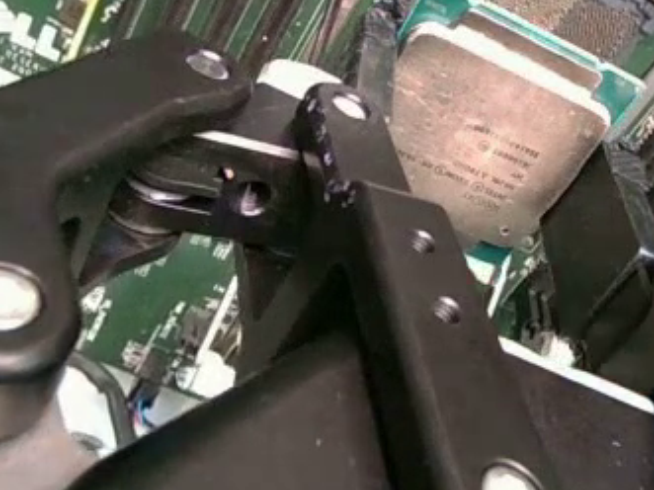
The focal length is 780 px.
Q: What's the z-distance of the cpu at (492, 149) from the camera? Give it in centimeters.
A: About 14.1 cm.
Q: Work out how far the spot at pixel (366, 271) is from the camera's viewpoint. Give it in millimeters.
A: About 83 mm.
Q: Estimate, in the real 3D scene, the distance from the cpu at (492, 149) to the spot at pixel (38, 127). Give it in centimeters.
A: About 8.4 cm.
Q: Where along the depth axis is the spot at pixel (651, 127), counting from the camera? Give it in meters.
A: About 0.179 m.
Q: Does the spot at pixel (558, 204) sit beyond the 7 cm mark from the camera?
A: Yes.
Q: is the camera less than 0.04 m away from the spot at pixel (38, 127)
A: No.
